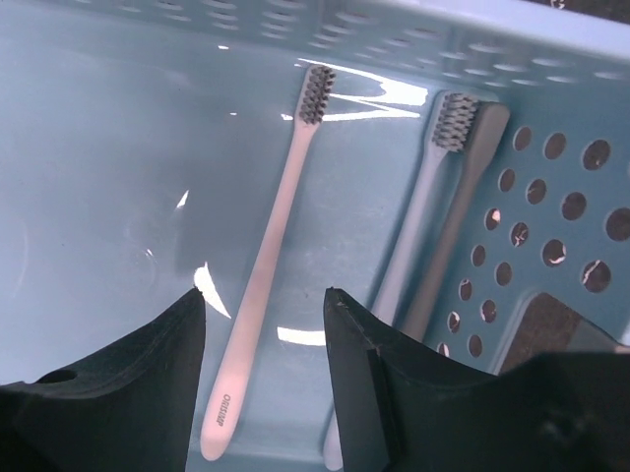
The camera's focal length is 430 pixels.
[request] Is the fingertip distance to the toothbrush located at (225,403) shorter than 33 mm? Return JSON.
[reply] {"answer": false}
